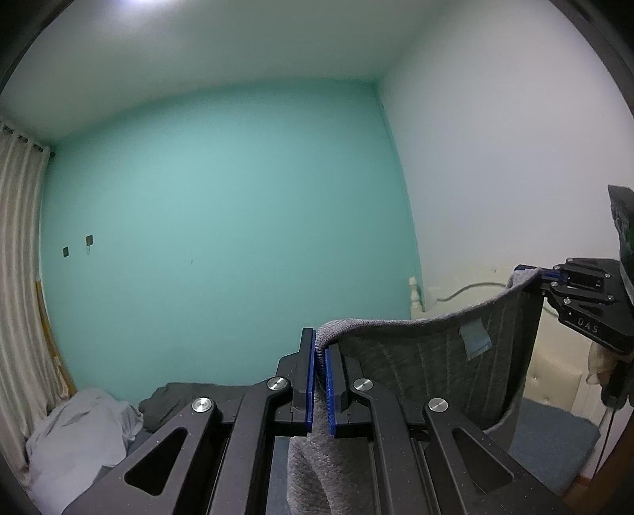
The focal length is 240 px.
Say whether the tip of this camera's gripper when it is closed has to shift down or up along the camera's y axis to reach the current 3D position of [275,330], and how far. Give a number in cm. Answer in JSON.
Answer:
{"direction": "down", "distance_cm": 32.3}

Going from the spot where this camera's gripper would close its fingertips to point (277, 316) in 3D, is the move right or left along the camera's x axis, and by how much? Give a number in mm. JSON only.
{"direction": "left", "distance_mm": 235}

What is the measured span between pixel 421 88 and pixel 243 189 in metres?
1.268

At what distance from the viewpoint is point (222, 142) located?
1.289 metres

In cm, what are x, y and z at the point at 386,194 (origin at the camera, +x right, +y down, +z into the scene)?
(46.9, -51.4, 156.9)

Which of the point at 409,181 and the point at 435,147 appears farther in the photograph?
the point at 409,181

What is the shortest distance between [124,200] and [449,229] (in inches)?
77.24

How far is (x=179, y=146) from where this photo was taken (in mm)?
1213

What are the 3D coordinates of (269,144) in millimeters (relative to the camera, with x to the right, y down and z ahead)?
(-307, -790, 1366)

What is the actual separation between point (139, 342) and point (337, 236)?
1.414 metres

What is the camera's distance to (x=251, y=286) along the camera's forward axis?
136.1 centimetres

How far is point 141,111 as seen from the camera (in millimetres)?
1110

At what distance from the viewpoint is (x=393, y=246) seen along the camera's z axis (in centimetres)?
158.0

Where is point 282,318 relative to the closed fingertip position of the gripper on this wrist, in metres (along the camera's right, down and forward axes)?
(-0.208, 0.250, 1.279)

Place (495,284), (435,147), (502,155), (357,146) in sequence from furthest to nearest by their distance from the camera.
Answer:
(357,146)
(435,147)
(495,284)
(502,155)

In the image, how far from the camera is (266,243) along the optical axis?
137.7cm

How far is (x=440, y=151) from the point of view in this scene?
1145 millimetres

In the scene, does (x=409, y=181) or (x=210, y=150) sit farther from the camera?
(x=409, y=181)

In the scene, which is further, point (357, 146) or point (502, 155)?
point (357, 146)

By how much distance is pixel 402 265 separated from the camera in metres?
1.599

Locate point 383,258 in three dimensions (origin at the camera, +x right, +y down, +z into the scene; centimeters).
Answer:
(43.0, -7.5, 156.3)

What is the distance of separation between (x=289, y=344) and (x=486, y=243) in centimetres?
122.0

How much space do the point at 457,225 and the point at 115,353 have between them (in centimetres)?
219.9

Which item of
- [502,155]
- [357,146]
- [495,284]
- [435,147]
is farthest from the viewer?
[357,146]

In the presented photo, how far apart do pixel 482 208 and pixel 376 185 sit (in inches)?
30.08

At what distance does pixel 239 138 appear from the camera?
1.317 metres

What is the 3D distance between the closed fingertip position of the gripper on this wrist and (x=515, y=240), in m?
1.078
